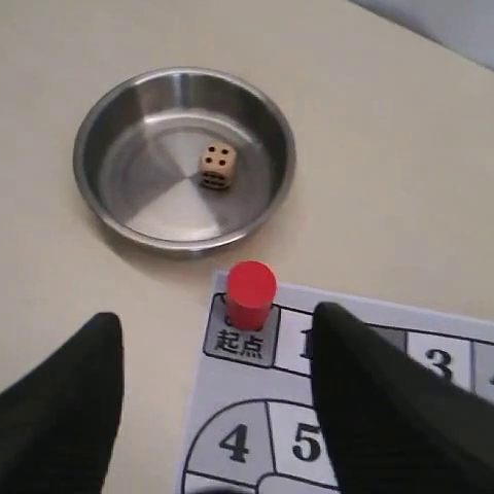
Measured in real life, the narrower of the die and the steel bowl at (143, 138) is the die.
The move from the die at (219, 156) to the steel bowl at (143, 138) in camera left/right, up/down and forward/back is 6.8 cm left, 2.3 cm up and 4.4 cm forward.
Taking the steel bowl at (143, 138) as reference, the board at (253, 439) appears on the right side in the photo.
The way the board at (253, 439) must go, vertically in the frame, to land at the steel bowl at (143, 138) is up.
